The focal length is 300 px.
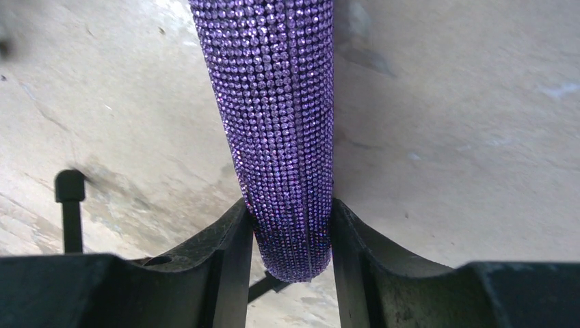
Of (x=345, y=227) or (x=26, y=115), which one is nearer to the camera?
(x=345, y=227)

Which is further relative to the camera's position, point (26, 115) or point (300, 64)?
point (26, 115)

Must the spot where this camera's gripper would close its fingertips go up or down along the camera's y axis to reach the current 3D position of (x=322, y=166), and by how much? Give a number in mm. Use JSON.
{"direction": "up", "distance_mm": 27}

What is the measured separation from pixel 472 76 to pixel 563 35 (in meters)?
0.025

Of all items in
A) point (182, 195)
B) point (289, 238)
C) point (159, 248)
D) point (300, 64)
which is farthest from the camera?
point (159, 248)

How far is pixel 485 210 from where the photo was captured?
132mm

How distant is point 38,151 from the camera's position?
19.8cm

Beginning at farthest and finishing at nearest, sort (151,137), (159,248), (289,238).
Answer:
(159,248)
(151,137)
(289,238)

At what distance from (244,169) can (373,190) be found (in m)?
0.066

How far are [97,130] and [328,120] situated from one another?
5.59 inches

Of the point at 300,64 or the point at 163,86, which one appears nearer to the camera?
the point at 300,64

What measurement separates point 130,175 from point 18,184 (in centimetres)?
12.6

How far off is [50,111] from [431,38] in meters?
0.199

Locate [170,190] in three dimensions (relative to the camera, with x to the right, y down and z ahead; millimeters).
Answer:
(-78, 14, 185)

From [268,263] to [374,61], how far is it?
100 mm

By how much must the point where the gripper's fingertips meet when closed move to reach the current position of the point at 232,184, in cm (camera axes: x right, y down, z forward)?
(-3.3, -1.7, 1.8)

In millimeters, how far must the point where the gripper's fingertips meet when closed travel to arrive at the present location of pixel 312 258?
22

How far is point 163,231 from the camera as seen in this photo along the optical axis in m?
0.218

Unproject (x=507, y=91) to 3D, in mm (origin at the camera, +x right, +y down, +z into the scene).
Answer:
(72, -26, 100)

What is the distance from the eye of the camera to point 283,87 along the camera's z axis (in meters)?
0.085

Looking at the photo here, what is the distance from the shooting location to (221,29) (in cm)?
7.7

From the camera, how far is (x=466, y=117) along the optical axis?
10.9cm

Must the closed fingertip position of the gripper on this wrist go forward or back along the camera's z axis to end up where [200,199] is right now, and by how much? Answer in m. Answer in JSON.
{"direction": "forward", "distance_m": 0.034}

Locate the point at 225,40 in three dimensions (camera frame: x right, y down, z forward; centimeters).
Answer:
(-1.9, -3.4, 7.8)

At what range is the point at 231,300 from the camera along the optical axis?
0.280 feet

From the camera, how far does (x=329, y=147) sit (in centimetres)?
10.9

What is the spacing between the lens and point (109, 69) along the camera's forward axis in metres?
0.140
